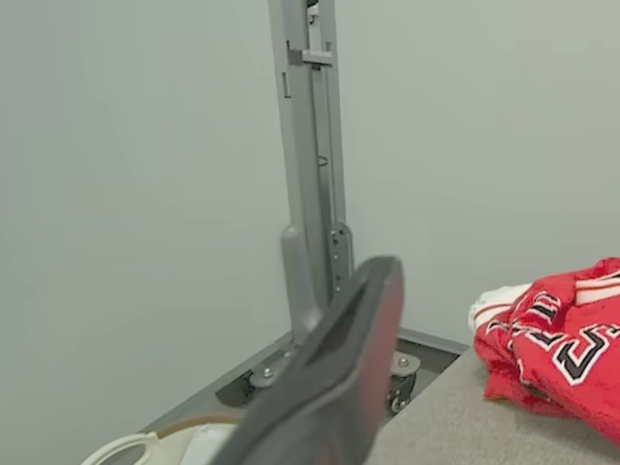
- Tell me the distance between the surface at 468,195 and the surface at 287,261. (Unit: cm) Digits only.
= 29.2
- Looking at this photo, what's the depth of the surface at 11,332 in cm? Digits only.
= 74.3
- Determine whether the surface at 80,167 is located at a distance greater than 40 cm from the camera. Yes or no?
= Yes.
- Which of these two is further from the camera: the surface at 41,230, the surface at 287,261?
= surface at 287,261
- Distance of the surface at 468,195 from the lens in cm? Digits only.
= 91.0
